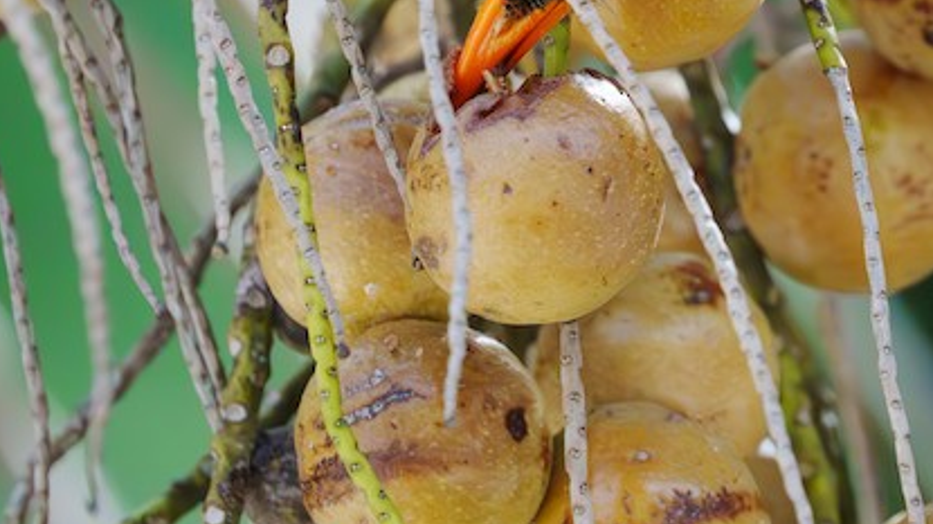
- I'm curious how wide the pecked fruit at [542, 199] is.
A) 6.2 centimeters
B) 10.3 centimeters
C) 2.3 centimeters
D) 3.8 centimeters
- D)
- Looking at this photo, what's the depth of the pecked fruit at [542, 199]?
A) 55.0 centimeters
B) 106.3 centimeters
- A)
